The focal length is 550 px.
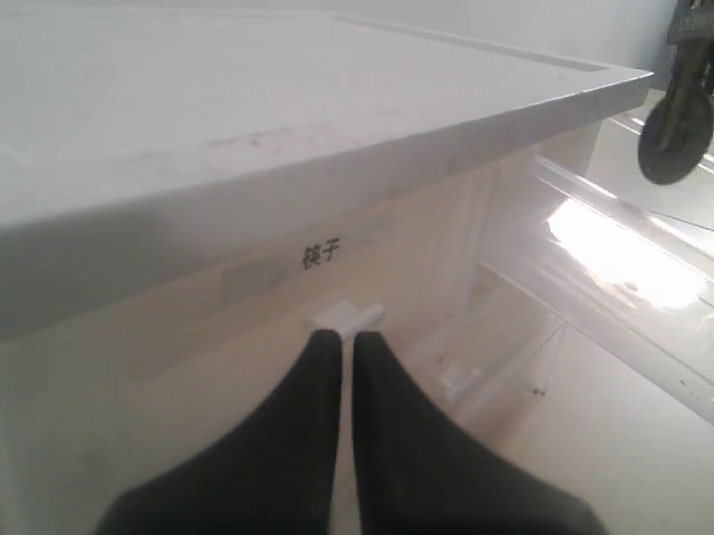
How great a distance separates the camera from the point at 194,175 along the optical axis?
0.097 meters

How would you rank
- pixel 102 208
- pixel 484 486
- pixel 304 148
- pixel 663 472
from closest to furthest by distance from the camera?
pixel 484 486 → pixel 102 208 → pixel 304 148 → pixel 663 472

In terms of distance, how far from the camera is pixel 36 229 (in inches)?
3.04

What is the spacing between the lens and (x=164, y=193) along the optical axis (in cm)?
9.0

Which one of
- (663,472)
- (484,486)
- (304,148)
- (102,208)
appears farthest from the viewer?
(663,472)

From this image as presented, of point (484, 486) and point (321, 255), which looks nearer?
point (484, 486)

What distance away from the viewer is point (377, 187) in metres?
0.132

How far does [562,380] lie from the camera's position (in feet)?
1.328

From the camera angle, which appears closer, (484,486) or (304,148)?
(484,486)

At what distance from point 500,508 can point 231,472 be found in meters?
0.029

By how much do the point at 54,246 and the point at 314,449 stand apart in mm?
47

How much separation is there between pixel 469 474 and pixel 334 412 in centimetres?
2.9

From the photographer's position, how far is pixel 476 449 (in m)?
0.071

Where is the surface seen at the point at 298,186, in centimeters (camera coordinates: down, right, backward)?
(-1.1, -1.2, -11.2)

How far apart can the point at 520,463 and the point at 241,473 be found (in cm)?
31.3

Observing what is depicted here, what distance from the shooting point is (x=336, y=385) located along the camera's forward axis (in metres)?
0.093

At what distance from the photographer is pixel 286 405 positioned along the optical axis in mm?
83

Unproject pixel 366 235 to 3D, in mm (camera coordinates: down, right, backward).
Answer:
(-2, 3, -162)

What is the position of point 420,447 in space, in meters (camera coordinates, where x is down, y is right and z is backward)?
(0.026, 0.008, -0.071)

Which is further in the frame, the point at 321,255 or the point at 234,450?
the point at 321,255

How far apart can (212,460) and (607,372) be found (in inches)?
16.25

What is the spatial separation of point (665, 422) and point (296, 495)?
1.292 ft

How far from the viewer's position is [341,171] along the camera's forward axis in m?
0.120
